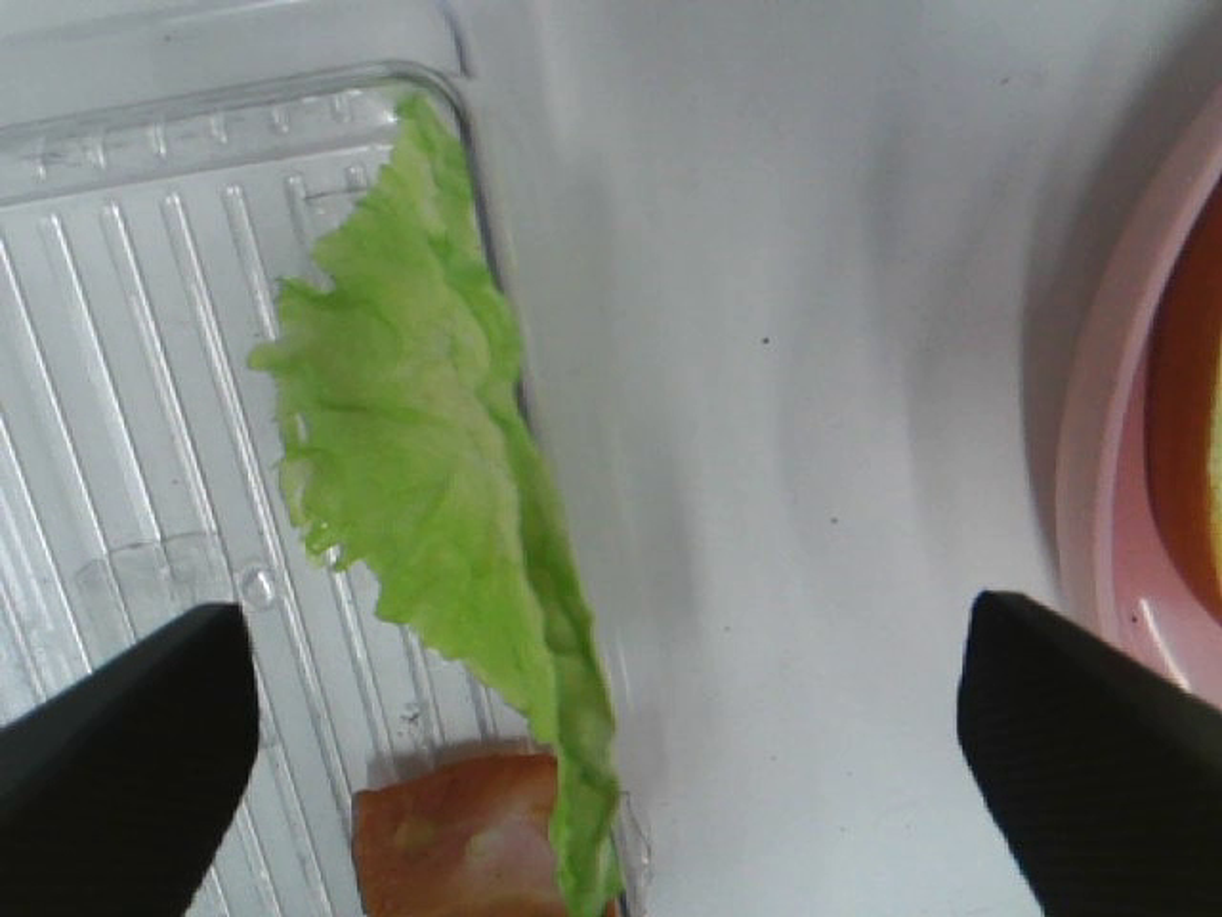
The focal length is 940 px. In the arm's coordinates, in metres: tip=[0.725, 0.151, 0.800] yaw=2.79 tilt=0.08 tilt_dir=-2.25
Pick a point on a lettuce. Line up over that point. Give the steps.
Lettuce: at (413, 472)
Spot straight below the gripper: (592, 480)
Gap right in the image ≈ -0.032 m
Gap up in the image ≈ 0.007 m
Image right, in the arm's axes = (cos(yaw), sin(yaw)) = (cos(2.79), sin(2.79)) = (-0.939, 0.344)
Image up, in the arm's axes = (-sin(yaw), cos(yaw)) = (-0.344, -0.939)
Move = gap right × image right + gap up × image up = -0.032 × (-0.939, 0.344) + 0.007 × (-0.344, -0.939) = (0.028, -0.018) m
Goal = tip + move = (0.725, 0.151) + (0.028, -0.018) = (0.753, 0.133) m
Length of the move = √(0.028² + (-0.018)²) = 0.033 m
Lined up before moving (within 0.02 m)? 0.033 ≥ 0.02, so no
